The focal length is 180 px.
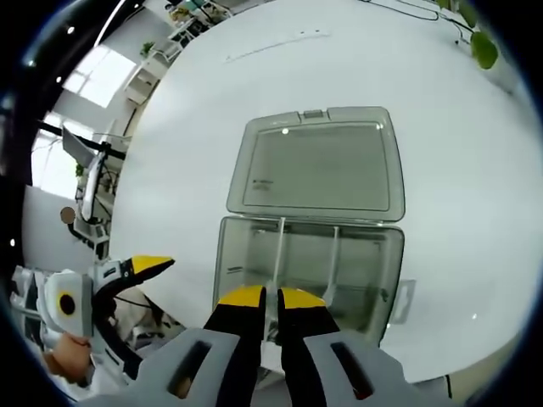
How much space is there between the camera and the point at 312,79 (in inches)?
8.46

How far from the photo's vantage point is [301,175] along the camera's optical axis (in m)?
0.170

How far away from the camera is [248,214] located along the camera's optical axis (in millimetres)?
167

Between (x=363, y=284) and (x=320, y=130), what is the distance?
0.532 ft

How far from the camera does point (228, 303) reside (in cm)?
8.0

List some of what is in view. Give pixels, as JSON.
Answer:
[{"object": "clear plastic box", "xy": [226, 255]}]

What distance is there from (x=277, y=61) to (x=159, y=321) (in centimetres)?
135.3

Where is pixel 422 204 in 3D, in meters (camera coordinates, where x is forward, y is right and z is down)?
(0.134, 0.152, -0.003)

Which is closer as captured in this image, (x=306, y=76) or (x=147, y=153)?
(x=306, y=76)

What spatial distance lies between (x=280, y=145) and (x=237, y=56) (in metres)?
0.349

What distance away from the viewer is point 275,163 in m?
0.184

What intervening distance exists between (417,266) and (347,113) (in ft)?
0.560

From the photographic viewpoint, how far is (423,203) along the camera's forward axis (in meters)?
0.133

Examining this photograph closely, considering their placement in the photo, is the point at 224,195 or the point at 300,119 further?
the point at 224,195

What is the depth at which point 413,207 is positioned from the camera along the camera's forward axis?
0.454 feet

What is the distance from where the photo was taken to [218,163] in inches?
10.08

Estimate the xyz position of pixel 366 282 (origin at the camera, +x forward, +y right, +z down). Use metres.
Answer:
(0.145, 0.091, 0.073)
